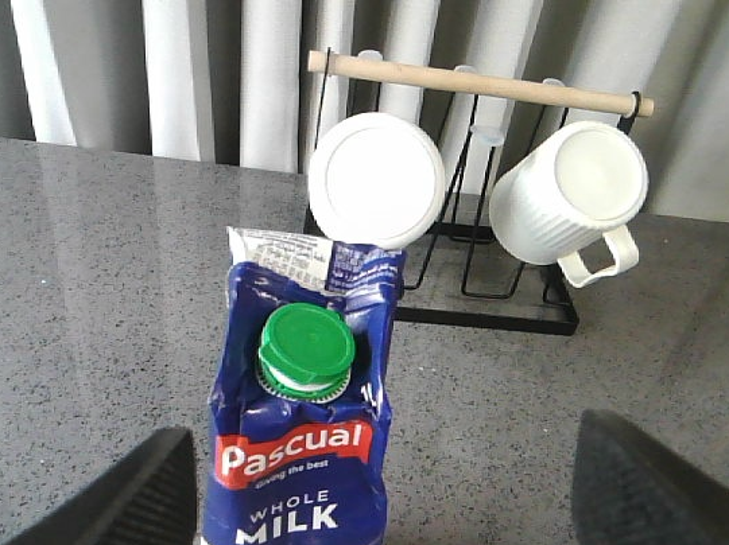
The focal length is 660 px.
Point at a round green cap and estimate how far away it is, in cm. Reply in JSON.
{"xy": [307, 349], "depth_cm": 20.9}
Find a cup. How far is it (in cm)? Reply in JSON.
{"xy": [573, 194], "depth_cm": 42.9}
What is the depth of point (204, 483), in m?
0.370
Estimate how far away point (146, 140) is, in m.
0.666
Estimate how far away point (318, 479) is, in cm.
22.8
